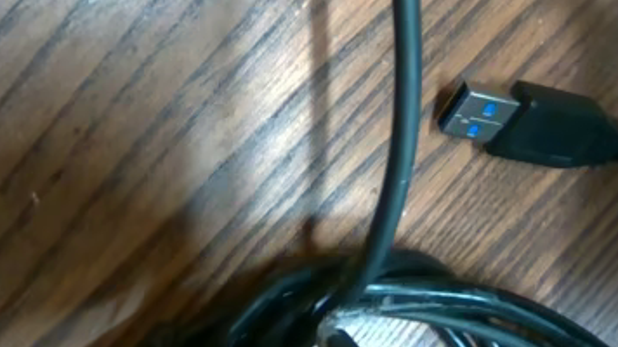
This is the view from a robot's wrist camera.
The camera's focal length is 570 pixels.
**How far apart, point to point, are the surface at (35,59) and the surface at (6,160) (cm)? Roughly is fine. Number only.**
2

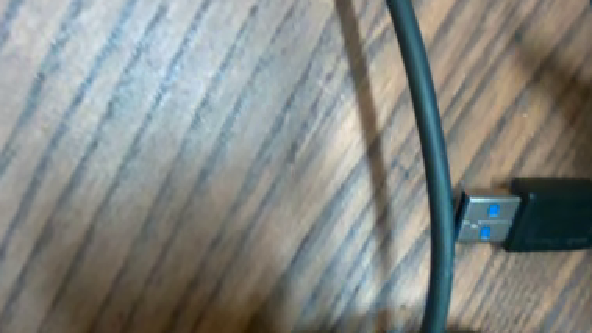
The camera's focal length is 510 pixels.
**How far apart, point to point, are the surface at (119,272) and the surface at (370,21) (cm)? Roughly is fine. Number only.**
8

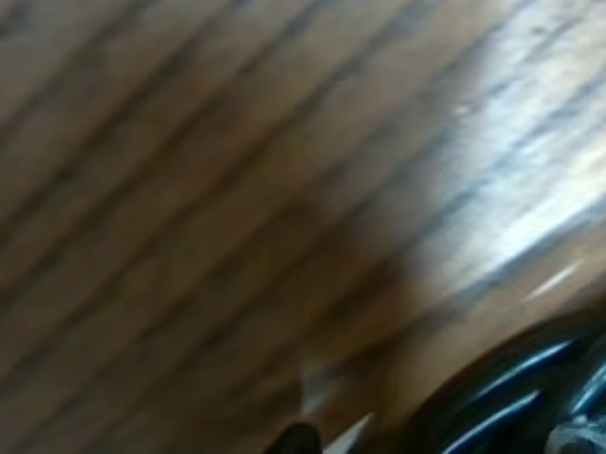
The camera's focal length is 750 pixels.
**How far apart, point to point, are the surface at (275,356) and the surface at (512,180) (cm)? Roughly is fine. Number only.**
4

